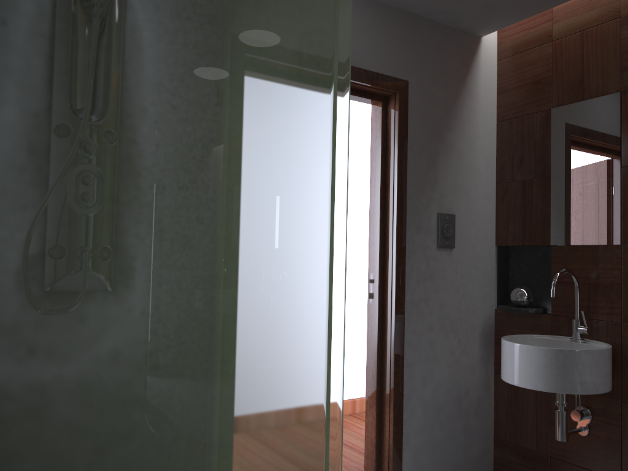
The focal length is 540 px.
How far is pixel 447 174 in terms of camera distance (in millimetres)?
2588

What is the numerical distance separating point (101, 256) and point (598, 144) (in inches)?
83.5

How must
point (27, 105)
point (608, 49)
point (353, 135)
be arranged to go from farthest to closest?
1. point (353, 135)
2. point (608, 49)
3. point (27, 105)

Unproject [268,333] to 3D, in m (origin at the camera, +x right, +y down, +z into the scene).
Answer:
(-0.10, 0.22, 1.21)

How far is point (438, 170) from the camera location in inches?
101

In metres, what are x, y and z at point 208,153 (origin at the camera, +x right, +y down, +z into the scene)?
(-0.22, -0.17, 1.14)

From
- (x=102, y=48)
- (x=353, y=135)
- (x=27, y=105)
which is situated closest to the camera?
(x=27, y=105)

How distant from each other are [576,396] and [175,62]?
6.97 feet

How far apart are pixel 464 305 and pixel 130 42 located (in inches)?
80.2

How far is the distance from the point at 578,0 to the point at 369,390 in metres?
1.99

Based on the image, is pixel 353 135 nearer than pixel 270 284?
No

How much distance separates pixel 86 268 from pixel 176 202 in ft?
0.70

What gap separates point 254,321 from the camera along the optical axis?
119cm

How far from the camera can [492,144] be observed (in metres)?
2.77

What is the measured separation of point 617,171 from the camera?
2253 mm

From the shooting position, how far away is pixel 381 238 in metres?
2.46

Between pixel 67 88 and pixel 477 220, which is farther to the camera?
pixel 477 220

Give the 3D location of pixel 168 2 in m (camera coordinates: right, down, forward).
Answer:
(-0.29, -0.47, 1.10)

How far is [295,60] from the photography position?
127 centimetres

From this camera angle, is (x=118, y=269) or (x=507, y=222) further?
(x=507, y=222)

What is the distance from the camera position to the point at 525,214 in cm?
262

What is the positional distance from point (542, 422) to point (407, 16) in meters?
1.96

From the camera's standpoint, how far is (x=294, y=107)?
1260 mm
